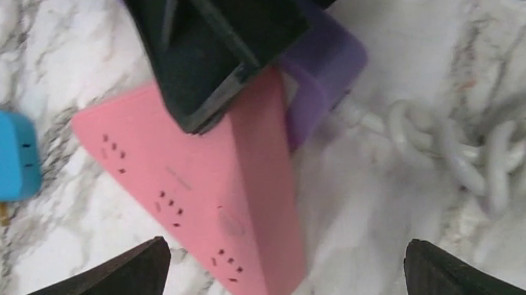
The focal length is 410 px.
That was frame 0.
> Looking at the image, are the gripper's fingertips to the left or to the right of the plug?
right
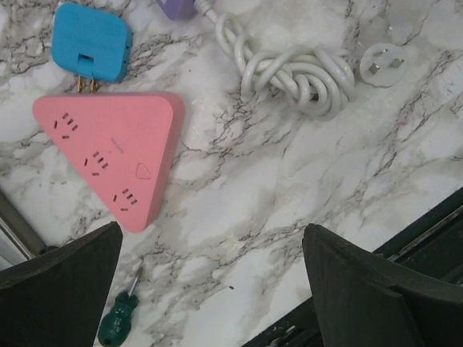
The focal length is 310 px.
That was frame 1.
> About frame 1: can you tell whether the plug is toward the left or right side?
right
